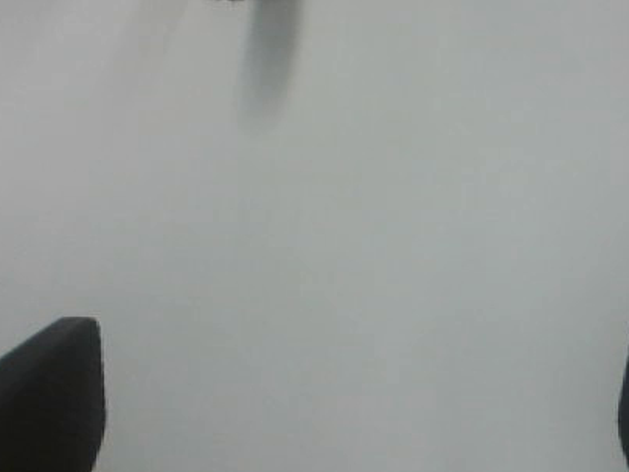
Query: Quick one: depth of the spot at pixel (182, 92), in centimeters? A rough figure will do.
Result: 48 cm
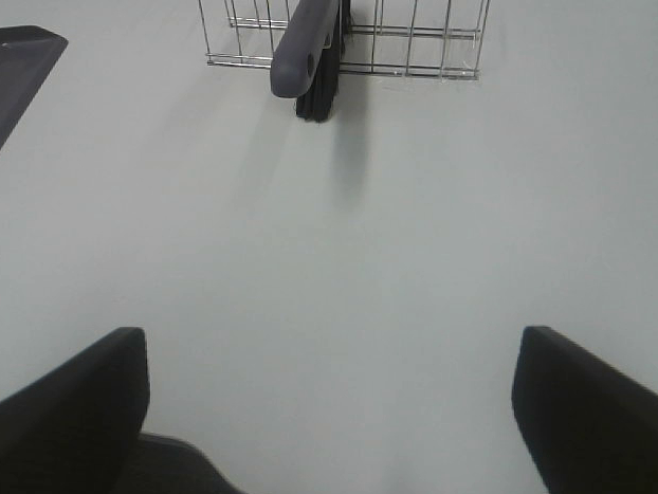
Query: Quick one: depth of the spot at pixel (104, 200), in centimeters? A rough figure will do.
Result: 46 cm
